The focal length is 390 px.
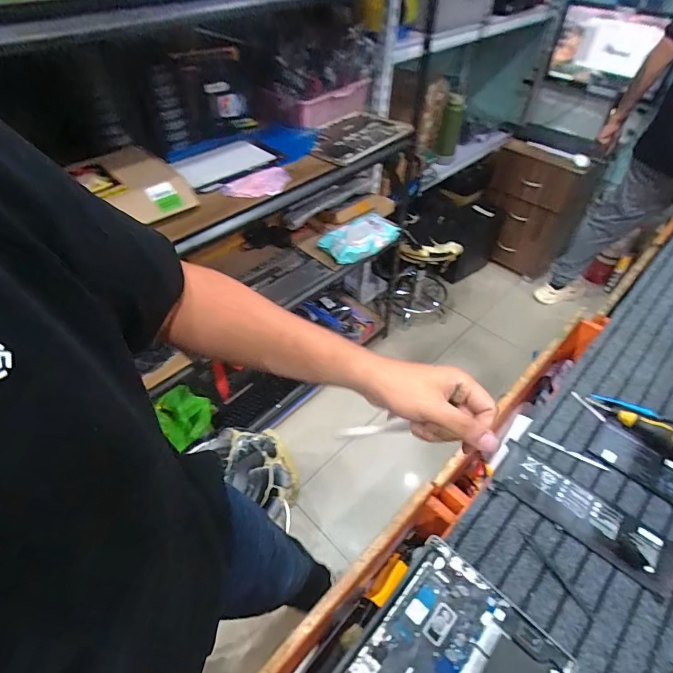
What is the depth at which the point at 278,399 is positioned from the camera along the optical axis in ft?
5.166

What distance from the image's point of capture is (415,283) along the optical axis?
207.8 centimetres

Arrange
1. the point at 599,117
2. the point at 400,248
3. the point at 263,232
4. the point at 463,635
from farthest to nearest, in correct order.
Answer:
the point at 599,117
the point at 400,248
the point at 263,232
the point at 463,635

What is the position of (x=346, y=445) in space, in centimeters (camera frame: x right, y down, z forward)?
(4.2, 43.9, 158.4)

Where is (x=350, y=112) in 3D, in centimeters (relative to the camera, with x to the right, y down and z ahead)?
(4.3, -70.7, 124.3)

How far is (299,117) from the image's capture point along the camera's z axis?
3.885ft

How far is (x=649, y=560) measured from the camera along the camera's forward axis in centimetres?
57.0

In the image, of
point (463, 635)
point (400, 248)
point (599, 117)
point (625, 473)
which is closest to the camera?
point (463, 635)

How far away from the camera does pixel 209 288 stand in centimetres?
39.1

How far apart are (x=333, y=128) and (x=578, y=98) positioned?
1417mm

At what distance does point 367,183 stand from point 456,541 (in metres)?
1.207

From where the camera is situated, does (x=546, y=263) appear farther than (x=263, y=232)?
Yes

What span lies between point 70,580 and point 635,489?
2.554 ft

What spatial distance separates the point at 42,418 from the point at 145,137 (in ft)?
3.433

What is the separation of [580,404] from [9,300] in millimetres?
860

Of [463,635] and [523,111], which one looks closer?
[463,635]

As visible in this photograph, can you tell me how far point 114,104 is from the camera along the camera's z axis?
0.940 m

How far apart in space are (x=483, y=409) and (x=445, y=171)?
1819mm

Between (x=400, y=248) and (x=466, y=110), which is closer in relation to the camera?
(x=400, y=248)

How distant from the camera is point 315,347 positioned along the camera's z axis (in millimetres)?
393

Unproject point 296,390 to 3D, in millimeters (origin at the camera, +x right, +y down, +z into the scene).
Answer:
(-161, 220, 1593)

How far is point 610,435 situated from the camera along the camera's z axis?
0.705m

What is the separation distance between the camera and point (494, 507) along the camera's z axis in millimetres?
629
